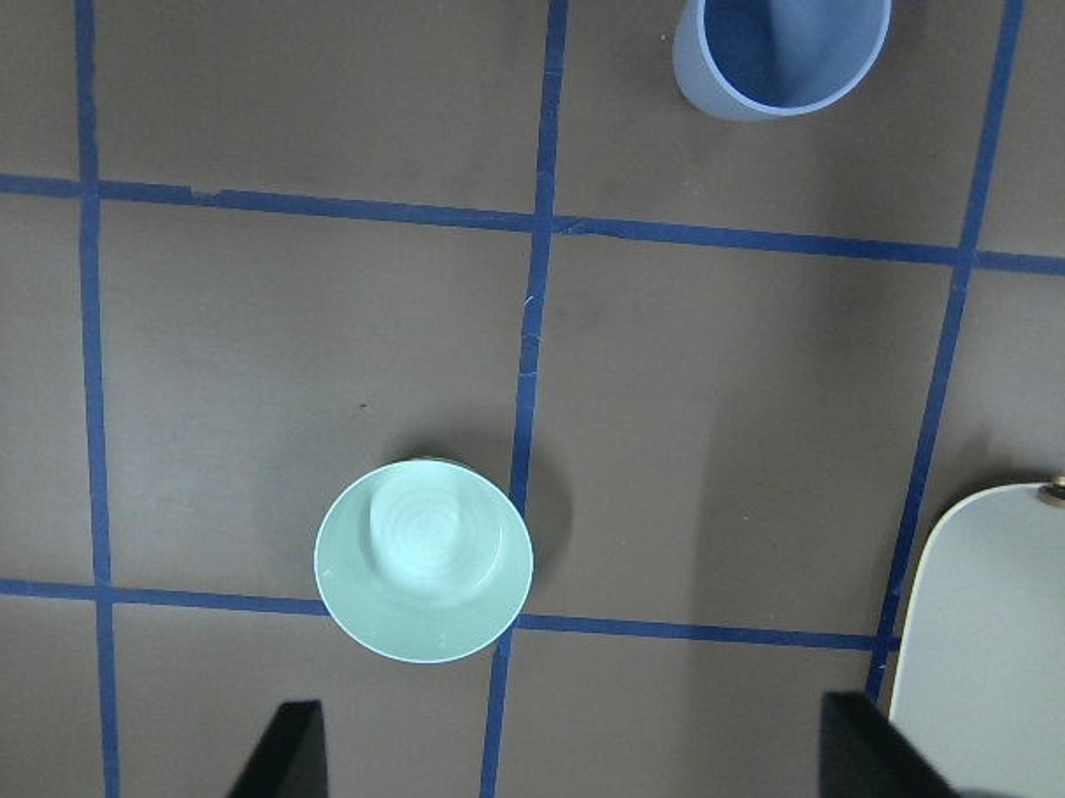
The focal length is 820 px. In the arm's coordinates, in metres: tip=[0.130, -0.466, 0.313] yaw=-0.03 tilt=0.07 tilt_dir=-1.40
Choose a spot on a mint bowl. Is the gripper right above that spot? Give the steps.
Mint bowl: at (425, 563)
Where the gripper would land: (521, 423)
Error right in the picture ≈ -0.058 m
Error up in the picture ≈ -0.086 m
Picture right, in the arm's axes = (cos(yaw), sin(yaw)) = (cos(-0.03), sin(-0.03)) = (1.000, -0.030)
Picture up, in the arm's axes = (-sin(yaw), cos(yaw)) = (0.030, 1.000)
Move = error right · picture right + error up · picture up = -0.058 · (1.000, -0.030) + (-0.086) · (0.030, 1.000) = (-0.061, -0.084) m
New position = tip + move = (0.130, -0.466) + (-0.061, -0.084) = (0.069, -0.550) m
Distance to move = √((-0.061)² + (-0.084)²) = 0.104 m
Lined up (within 0.02 m)? 0.104 ≥ 0.02, so no
